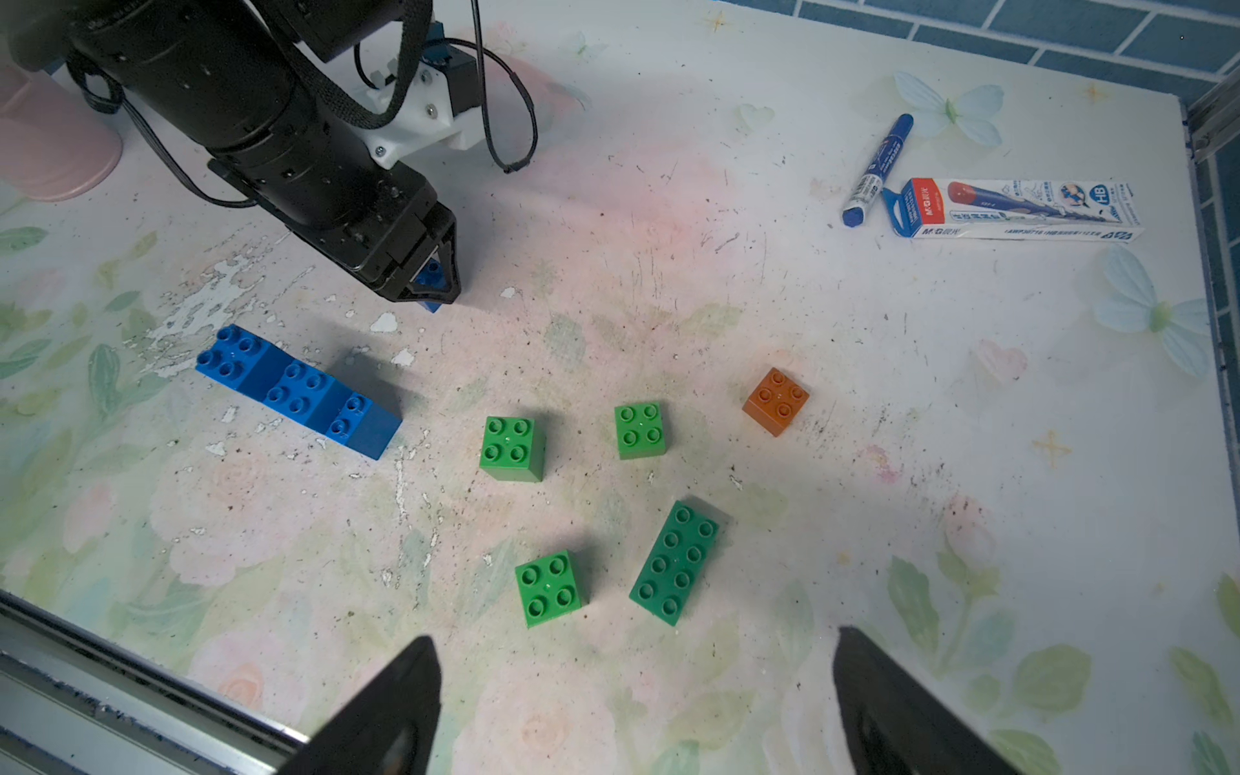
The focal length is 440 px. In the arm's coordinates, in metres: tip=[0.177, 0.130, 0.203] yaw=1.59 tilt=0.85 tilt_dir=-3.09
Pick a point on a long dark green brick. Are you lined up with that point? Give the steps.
Long dark green brick: pixel (675, 562)
Where the gripper would land if it went straight down: (638, 608)
Gap right in the image ≈ 0.023 m
Gap up in the image ≈ 0.025 m
Image right, in the arm's axes = (cos(yaw), sin(yaw)) = (cos(1.59), sin(1.59)) = (-0.019, 1.000)
Image up, in the arm's axes = (-sin(yaw), cos(yaw)) = (-1.000, -0.019)
Move = gap right × image right + gap up × image up = 0.023 × (-0.019, 1.000) + 0.025 × (-1.000, -0.019) = (-0.025, 0.023) m
Goal = tip + move = (0.177, 0.130) + (-0.025, 0.023) = (0.152, 0.153) m
Distance to move = √((-0.025)² + 0.023²) = 0.034 m
Lined up (within 0.02 m)? 0.034 ≥ 0.02, so no
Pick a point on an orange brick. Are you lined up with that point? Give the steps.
Orange brick: pixel (775, 401)
Where the gripper would land if it went straight down: (638, 608)
Gap right in the image ≈ 0.094 m
Gap up in the image ≈ 0.123 m
Image right, in the arm's axes = (cos(yaw), sin(yaw)) = (cos(1.59), sin(1.59)) = (-0.019, 1.000)
Image up, in the arm's axes = (-sin(yaw), cos(yaw)) = (-1.000, -0.019)
Move = gap right × image right + gap up × image up = 0.094 × (-0.019, 1.000) + 0.123 × (-1.000, -0.019) = (-0.125, 0.092) m
Goal = tip + move = (0.177, 0.130) + (-0.125, 0.092) = (0.052, 0.222) m
Distance to move = √((-0.125)² + 0.092²) = 0.155 m
Lined up (within 0.02 m)? 0.155 ≥ 0.02, so no
